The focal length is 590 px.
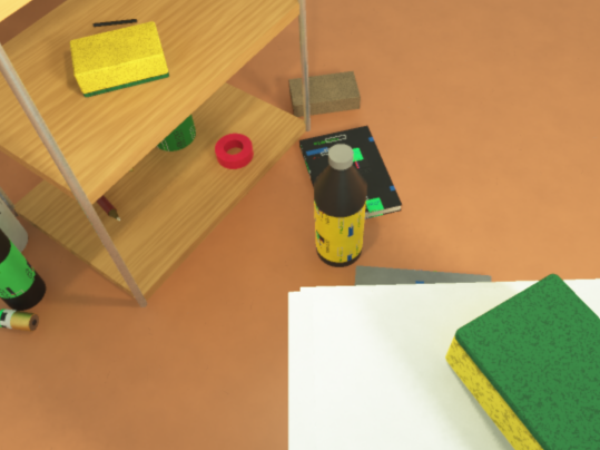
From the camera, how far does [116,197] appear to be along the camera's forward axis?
93.5 cm

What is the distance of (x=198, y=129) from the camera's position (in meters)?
1.012

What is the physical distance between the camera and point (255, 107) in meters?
1.036

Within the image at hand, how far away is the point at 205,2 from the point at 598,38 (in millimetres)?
752

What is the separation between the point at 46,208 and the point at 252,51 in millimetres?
424

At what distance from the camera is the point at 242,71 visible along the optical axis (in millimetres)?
1117

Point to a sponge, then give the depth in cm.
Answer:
(118, 59), 71.1 cm

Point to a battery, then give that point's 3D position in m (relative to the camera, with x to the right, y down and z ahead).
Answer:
(17,320), at (-0.394, 0.133, 0.809)

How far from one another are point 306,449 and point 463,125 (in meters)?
0.799

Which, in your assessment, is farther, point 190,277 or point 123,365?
point 190,277

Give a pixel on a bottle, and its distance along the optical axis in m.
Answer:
(340,208), 0.745 m

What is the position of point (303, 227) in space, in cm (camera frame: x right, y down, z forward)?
(0.5, 0.4, 90.7)

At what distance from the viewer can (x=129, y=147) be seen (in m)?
0.677

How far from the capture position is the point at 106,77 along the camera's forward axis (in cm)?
71.3

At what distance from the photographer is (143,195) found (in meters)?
0.935

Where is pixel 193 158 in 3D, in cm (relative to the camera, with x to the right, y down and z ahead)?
(-17.7, -11.0, 97.5)

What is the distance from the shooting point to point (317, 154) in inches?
38.24

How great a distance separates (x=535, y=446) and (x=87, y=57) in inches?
25.48

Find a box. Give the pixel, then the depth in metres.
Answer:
(326,94), 1.030 metres
